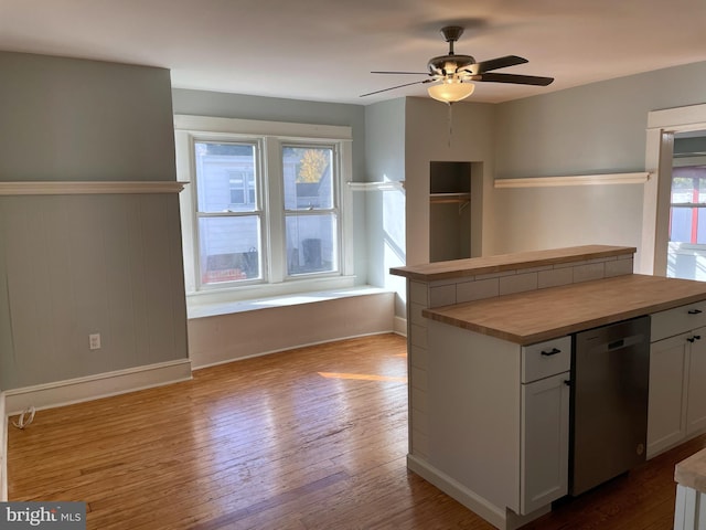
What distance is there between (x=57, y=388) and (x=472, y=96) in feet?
14.7

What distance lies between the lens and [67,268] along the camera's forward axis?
361 cm

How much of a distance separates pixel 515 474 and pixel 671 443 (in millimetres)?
1219

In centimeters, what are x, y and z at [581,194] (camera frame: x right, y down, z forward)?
(217, -66, 485)

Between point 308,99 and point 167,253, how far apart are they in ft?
7.31

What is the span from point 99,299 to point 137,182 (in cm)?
89

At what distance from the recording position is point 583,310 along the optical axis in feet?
7.73

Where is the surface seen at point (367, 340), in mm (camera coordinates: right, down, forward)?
(153, 776, 5258)

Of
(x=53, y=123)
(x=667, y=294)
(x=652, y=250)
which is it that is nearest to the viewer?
(x=667, y=294)

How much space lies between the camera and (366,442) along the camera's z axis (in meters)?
3.05

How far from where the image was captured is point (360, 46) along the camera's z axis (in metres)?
3.33

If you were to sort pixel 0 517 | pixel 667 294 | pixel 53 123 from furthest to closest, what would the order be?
pixel 53 123 > pixel 667 294 > pixel 0 517

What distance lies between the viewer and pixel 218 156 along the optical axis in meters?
4.86

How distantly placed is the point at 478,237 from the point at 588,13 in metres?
3.21

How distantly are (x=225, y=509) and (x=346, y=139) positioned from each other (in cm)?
399

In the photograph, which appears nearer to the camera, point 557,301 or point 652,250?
point 557,301

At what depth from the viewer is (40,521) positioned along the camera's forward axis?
7.31 feet

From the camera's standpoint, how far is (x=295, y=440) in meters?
3.10

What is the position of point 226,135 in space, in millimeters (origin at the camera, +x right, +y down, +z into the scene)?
(-1185, -1216, 4805)

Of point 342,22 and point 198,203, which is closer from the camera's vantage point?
point 342,22

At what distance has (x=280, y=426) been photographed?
3.29 meters

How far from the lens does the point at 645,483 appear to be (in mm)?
2539
